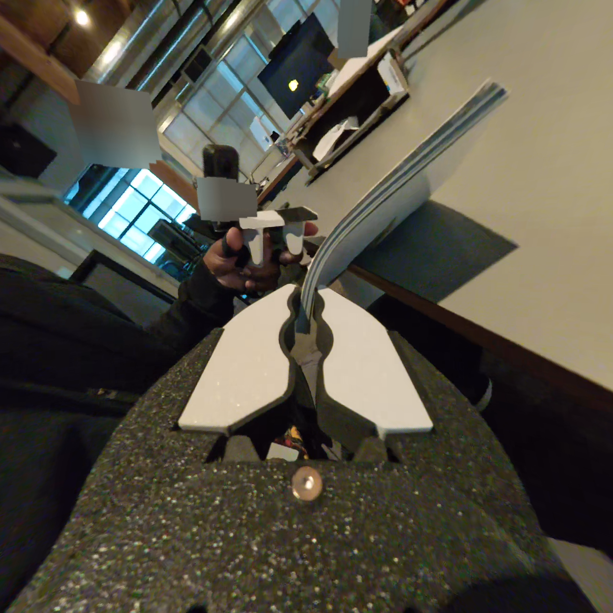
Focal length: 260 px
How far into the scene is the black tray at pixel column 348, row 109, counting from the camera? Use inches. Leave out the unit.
23.0
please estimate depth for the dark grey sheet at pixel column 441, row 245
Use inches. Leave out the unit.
6.9
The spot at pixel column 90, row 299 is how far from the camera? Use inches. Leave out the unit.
13.2
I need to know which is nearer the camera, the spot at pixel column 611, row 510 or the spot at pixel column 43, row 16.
spot at pixel column 611, row 510
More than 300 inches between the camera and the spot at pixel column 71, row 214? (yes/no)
No
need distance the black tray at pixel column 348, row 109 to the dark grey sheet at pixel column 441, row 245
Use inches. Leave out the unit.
22.7
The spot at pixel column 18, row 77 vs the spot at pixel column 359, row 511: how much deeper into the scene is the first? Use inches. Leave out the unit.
109.3
